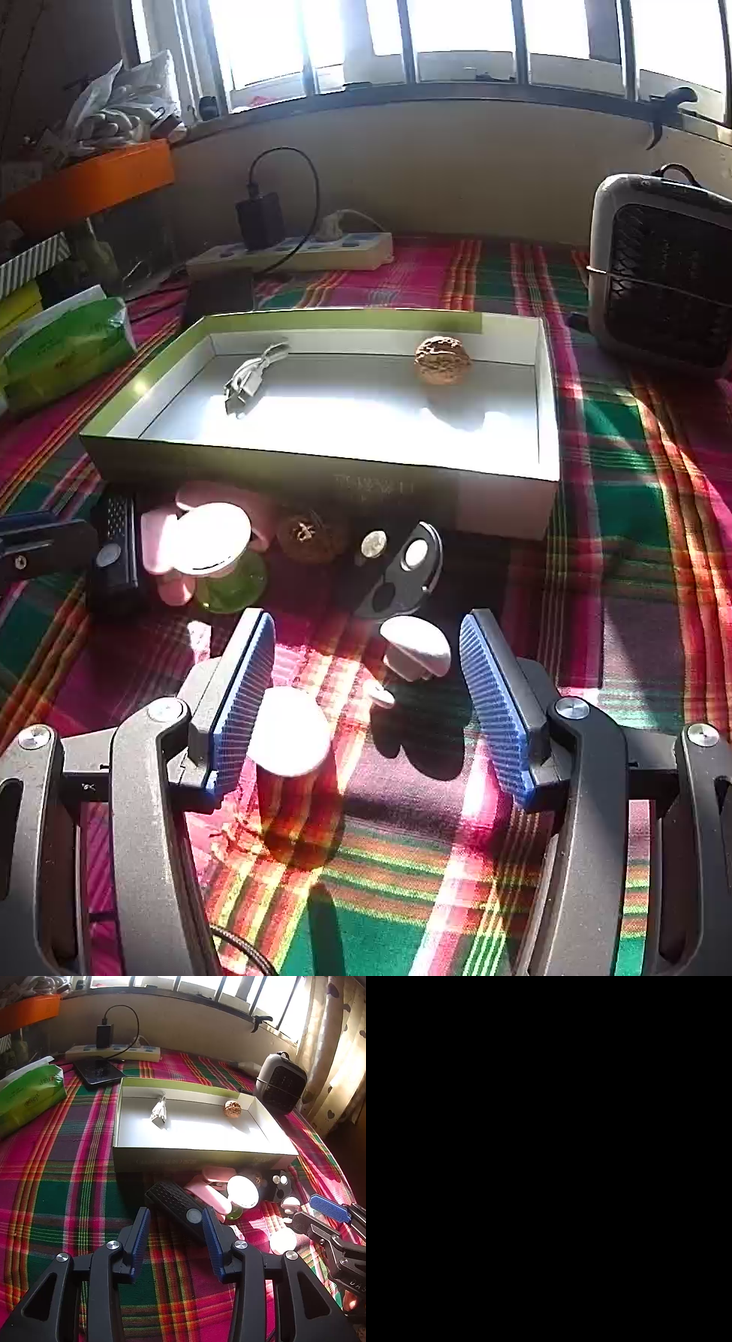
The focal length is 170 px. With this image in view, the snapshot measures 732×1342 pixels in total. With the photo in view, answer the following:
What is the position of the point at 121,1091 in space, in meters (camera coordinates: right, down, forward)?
(-0.084, -0.095, 0.216)

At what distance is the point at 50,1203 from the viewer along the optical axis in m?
0.12

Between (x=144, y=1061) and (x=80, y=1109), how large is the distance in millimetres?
238

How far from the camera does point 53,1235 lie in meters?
0.11

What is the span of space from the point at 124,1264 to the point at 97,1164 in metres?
0.12

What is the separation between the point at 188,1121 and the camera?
245 millimetres

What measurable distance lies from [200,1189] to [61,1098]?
246 mm

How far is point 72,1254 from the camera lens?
0.10m

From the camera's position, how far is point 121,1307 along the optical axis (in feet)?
0.29

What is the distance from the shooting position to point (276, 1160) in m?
0.21

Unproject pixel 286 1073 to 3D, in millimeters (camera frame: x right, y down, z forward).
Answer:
(221, -185, 291)

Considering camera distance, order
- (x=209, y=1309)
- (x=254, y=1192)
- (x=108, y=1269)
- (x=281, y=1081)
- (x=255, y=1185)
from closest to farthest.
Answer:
(x=108, y=1269), (x=209, y=1309), (x=254, y=1192), (x=255, y=1185), (x=281, y=1081)

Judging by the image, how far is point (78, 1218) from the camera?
0.413 ft

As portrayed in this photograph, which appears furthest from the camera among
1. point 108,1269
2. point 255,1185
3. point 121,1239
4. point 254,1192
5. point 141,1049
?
point 141,1049

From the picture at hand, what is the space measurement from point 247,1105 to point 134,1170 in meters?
0.25

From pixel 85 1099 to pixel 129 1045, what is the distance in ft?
0.85

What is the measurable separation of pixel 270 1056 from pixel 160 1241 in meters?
0.39

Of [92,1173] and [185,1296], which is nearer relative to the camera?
[185,1296]

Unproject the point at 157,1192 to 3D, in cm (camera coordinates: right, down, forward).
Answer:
(-2.1, 2.8, 14.0)

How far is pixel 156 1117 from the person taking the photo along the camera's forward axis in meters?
0.22

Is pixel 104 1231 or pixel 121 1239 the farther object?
pixel 104 1231

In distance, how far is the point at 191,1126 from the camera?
0.24 m

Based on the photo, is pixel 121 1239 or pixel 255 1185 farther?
pixel 255 1185
